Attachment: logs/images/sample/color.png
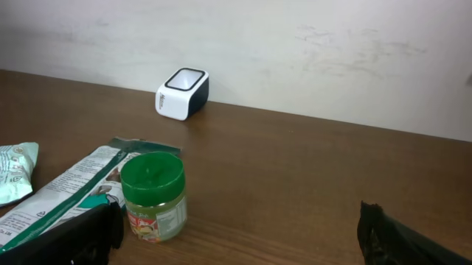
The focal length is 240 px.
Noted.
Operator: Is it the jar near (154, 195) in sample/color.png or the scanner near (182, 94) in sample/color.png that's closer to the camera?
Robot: the jar
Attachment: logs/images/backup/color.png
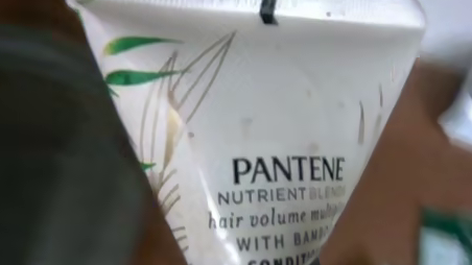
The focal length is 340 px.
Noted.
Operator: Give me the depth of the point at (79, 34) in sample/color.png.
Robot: about 673 mm
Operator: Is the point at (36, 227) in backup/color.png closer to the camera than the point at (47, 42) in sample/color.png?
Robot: yes
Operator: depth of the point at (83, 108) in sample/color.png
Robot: about 573 mm
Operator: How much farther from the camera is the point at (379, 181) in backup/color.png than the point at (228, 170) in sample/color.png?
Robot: 98 mm
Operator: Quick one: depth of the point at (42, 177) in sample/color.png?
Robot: about 355 mm
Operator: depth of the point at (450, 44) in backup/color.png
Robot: about 519 mm
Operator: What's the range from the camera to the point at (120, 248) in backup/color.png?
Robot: about 451 mm
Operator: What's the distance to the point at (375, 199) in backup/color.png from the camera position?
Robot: about 490 mm
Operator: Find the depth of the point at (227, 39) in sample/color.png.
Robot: about 581 mm
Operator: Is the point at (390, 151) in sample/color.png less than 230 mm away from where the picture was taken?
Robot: no
